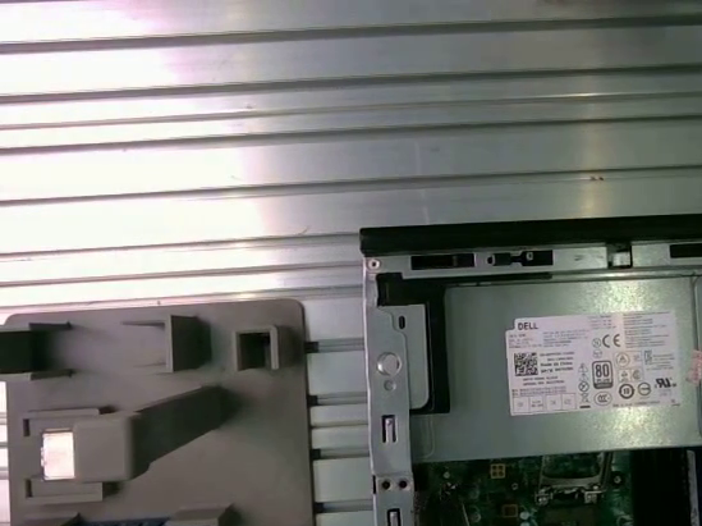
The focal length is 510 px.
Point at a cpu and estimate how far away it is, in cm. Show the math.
Position in the image: (60, 454)
Endpoints: (58, 430), (58, 479)
Size in the image = 479 - 430 = 49 px
Real size: about 3.5 cm
Depth = focal length * real size / size in the image = 510 * 3.5 / 49 = 36.4 cm
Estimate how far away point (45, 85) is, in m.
0.38
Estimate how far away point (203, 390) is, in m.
0.35
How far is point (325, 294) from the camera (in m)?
0.38
